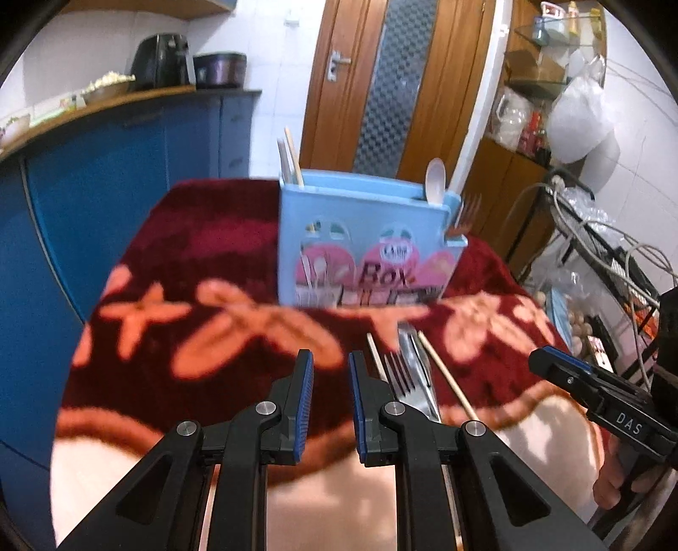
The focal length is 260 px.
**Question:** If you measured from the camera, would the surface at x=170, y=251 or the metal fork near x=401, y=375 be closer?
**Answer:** metal fork near x=401, y=375

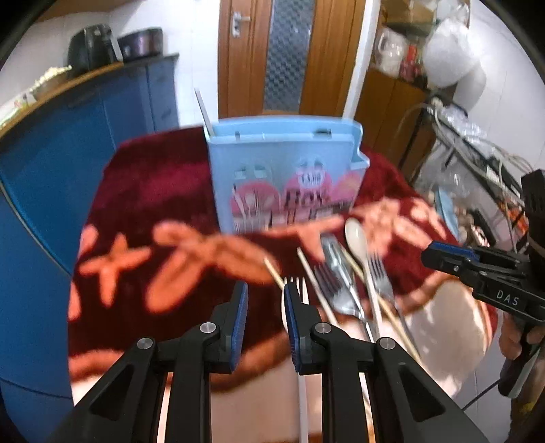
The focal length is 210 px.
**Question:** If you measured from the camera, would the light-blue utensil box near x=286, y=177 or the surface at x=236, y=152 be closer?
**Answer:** surface at x=236, y=152

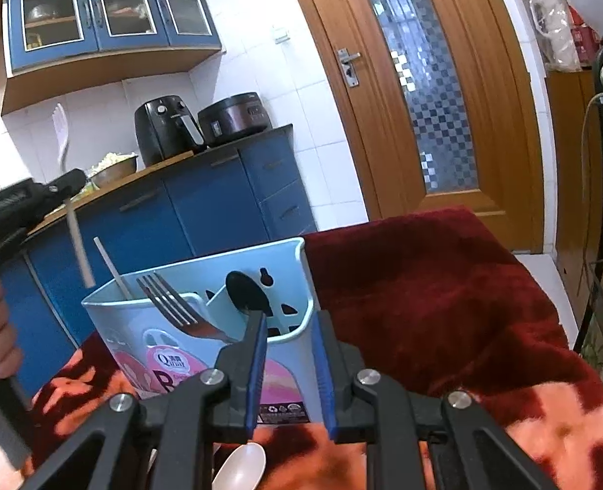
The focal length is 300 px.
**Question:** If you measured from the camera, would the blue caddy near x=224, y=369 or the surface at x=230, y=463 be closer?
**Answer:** blue caddy near x=224, y=369

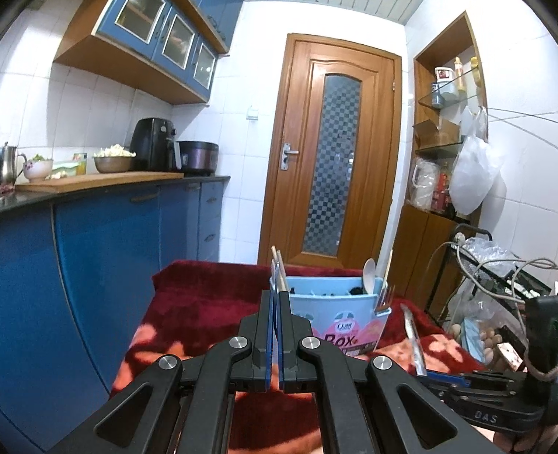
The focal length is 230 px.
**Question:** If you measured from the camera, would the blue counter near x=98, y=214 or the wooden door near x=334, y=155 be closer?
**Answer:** blue counter

